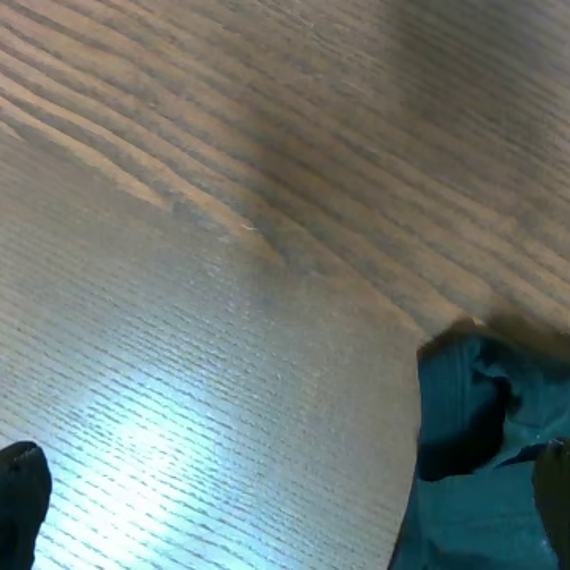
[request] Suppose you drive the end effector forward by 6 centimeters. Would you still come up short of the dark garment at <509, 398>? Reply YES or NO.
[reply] YES.
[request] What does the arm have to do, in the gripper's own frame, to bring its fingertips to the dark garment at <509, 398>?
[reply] You'd move 9.5 centimeters right, 7.1 centimeters down and 11.0 centimeters forward.
